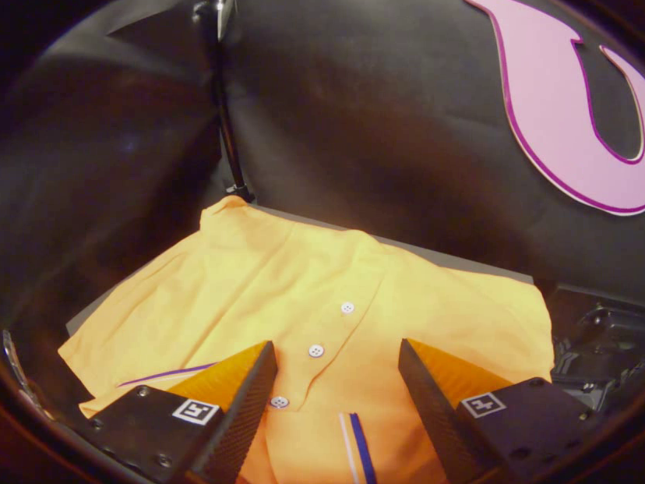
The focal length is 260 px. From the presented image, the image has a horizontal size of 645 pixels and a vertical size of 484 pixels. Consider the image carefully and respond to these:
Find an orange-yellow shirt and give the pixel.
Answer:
[303,291]

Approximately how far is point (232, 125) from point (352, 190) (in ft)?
0.596

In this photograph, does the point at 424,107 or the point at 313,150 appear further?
the point at 313,150

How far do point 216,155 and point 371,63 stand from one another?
0.814 ft

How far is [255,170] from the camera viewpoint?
31.4 centimetres

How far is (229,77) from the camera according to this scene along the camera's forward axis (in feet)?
0.744

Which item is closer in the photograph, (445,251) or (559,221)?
(559,221)

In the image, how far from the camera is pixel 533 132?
0.454ft

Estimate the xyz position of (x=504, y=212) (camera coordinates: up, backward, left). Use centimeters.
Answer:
(3.4, -19.9, -17.3)

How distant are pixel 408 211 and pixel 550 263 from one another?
18.1cm

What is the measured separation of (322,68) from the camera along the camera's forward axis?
0.609 feet

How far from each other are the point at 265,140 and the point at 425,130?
180 millimetres

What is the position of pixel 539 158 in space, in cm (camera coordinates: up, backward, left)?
(8.4, -14.7, -18.3)

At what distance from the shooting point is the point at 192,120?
0.266 metres

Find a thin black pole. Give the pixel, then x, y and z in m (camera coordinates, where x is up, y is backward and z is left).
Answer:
[225,104], at (0.198, -0.260, 0.125)

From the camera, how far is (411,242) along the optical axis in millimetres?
283

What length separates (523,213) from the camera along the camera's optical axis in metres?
0.187

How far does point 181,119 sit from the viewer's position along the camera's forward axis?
10.03 inches
